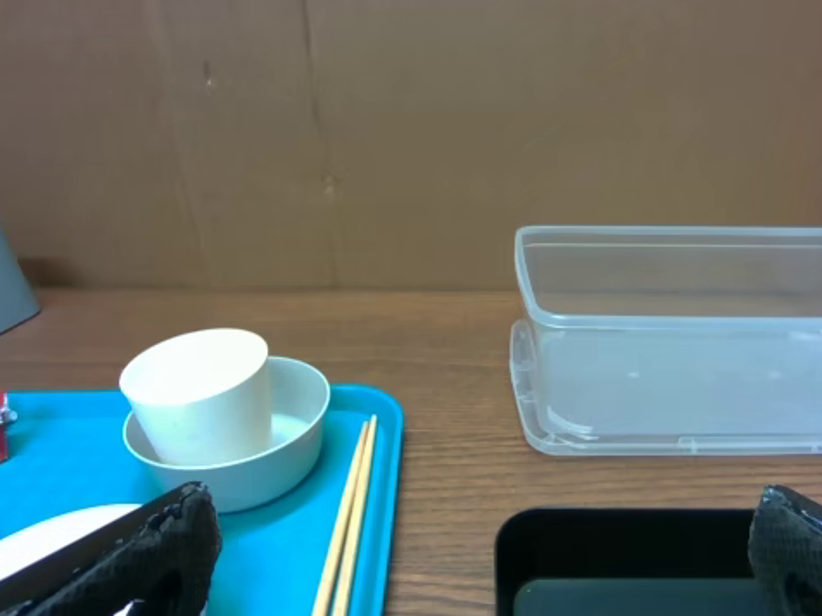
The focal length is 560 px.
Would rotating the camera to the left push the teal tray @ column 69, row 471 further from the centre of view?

no

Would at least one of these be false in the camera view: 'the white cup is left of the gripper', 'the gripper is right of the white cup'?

no

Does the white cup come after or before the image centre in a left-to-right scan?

before

